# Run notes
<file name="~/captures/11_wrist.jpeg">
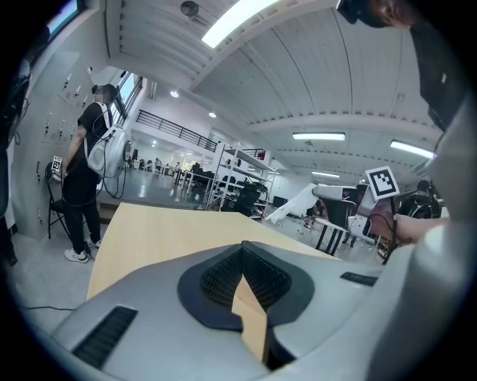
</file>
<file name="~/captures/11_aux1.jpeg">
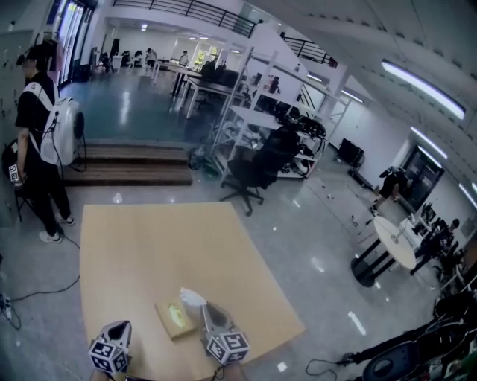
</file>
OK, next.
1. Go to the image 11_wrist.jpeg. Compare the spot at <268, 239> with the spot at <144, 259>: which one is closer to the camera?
the spot at <144, 259>
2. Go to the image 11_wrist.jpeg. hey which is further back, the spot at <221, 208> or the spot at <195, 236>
the spot at <221, 208>
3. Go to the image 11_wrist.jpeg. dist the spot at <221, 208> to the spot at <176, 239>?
188.0 centimeters
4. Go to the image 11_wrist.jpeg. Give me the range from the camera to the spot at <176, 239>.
40.5 centimeters
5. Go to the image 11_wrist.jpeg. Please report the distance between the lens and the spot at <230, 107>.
246.2 centimeters
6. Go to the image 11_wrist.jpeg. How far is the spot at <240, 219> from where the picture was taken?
96.3 centimeters
